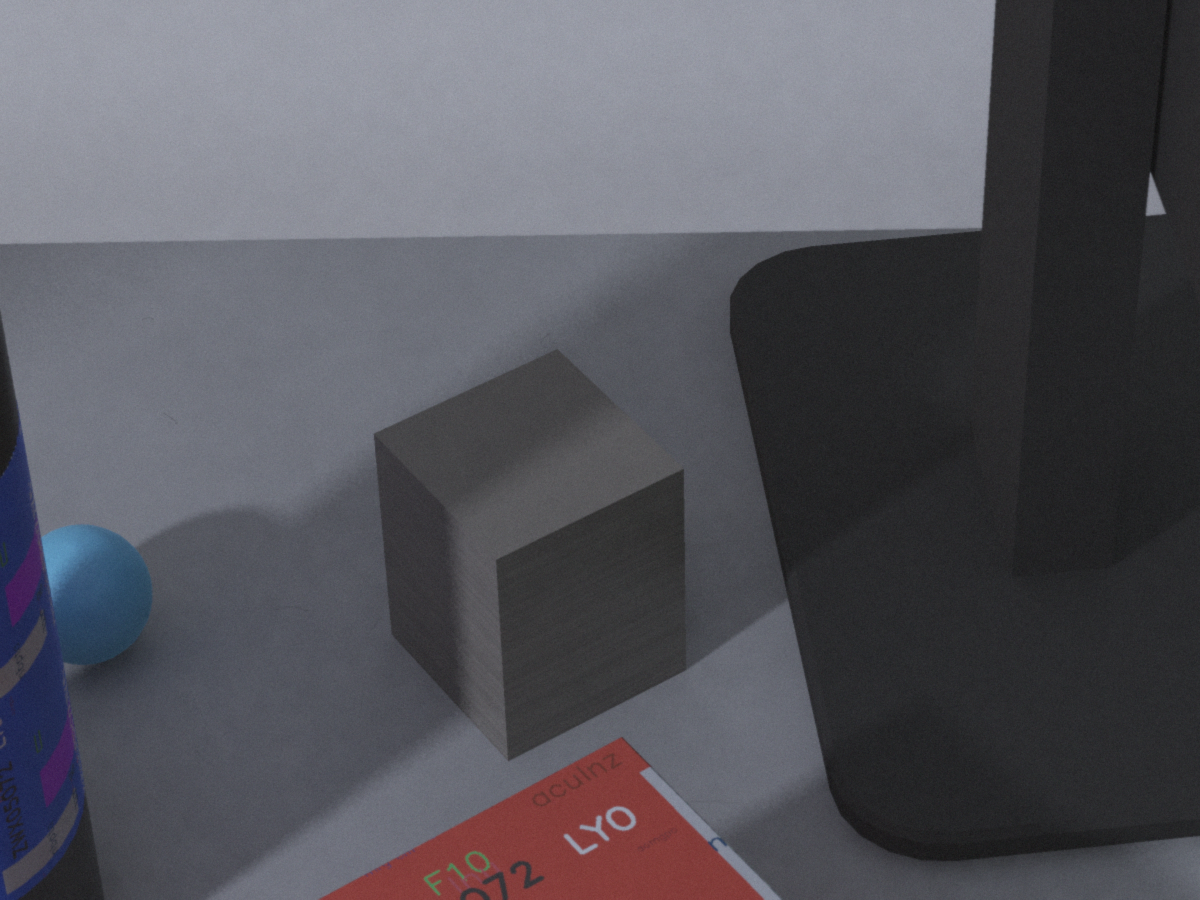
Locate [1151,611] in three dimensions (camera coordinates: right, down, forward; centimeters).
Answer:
(13.5, 3.9, 88.2)

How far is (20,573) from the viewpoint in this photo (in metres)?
0.74

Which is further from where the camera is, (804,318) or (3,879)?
(804,318)

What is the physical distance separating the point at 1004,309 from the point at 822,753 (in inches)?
4.53

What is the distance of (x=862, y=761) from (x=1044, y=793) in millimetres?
43

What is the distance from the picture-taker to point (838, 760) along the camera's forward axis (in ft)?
2.78

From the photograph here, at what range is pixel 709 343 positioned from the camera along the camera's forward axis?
976 millimetres

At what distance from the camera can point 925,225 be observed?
8.217 ft

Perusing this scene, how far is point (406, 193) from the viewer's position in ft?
8.35

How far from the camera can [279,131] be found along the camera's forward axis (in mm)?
2602

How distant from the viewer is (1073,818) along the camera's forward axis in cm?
83.2

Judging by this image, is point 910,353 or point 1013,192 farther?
point 910,353

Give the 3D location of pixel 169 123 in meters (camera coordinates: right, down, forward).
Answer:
(-0.312, -0.236, 2.613)

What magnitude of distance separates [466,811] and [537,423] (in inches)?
3.67

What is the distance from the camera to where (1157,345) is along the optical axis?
0.95 metres

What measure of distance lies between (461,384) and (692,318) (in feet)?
0.22

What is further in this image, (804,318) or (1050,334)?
(804,318)
